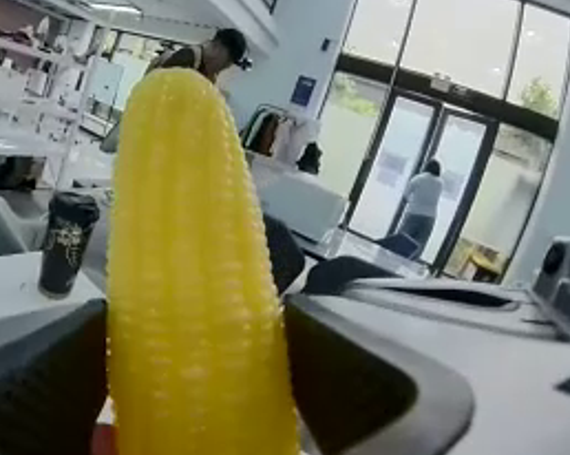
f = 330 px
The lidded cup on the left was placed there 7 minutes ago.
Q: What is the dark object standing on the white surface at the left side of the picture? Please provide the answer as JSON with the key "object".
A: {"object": "cup"}
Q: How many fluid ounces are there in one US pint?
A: 16 fluid ounces
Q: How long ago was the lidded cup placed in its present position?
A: The lidded cup was placed there 7 minutes ago.
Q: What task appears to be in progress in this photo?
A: Gripping a corn cob
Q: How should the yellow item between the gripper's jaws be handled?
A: It should be held with a firm but gentle grip so that its surface is not crushed.
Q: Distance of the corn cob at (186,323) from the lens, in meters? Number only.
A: 0.08
